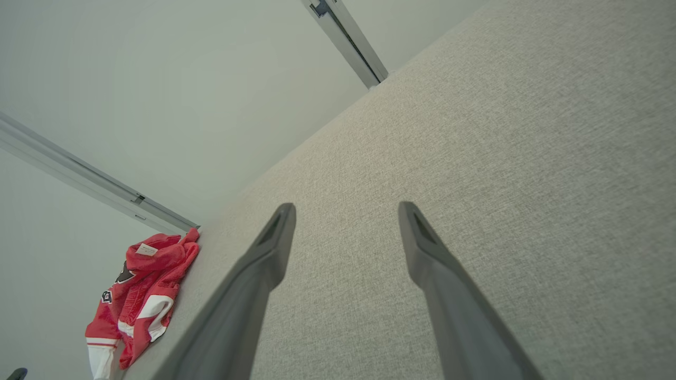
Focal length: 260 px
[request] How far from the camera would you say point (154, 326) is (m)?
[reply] Approx. 0.404 meters
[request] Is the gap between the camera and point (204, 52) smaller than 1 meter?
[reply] Yes
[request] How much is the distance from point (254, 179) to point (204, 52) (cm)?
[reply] Approx. 45.4 centimeters
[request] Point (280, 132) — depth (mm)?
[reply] Approx. 877 millimeters
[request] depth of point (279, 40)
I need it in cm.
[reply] Approx. 69.7 centimeters
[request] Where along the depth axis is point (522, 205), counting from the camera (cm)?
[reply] Approx. 16.3 centimeters
